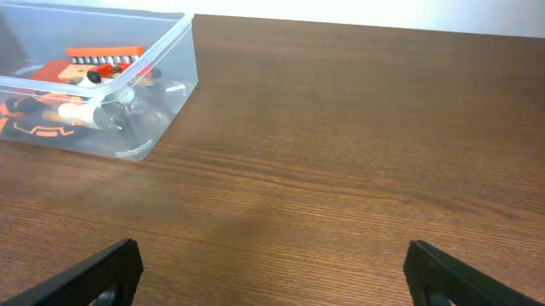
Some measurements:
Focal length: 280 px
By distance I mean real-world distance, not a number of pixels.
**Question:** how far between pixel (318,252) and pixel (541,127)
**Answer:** 32.9 cm.

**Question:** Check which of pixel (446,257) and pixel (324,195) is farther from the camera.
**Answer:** Pixel (324,195).

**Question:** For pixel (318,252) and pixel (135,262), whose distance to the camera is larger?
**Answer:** Pixel (318,252).

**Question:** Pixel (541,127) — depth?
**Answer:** 33.5 cm.

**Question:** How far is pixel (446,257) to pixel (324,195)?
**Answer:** 19.1 cm.

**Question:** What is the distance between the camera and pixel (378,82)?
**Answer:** 40.5 cm.

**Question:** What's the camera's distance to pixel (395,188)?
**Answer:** 27.3 cm.

